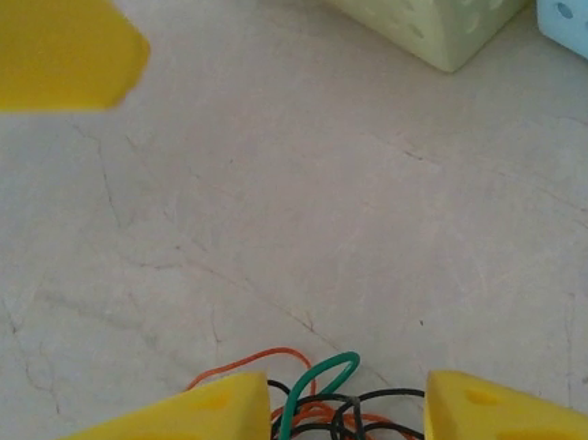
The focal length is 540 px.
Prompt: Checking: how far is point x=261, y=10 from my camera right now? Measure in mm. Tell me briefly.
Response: Looks like 288 millimetres.

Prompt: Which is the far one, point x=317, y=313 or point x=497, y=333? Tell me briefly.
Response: Point x=317, y=313 sits farther back.

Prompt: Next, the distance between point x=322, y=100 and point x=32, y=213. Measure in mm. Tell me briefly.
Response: Somewhere around 164 millimetres.

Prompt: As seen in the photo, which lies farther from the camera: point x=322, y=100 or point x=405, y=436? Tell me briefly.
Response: It's point x=322, y=100.

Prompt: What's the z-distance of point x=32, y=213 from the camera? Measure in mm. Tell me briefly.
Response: Roughly 289 millimetres from the viewpoint.

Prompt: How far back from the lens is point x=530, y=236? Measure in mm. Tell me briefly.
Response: Its depth is about 183 millimetres.

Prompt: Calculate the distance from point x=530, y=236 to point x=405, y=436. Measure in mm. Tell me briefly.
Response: Roughly 80 millimetres.

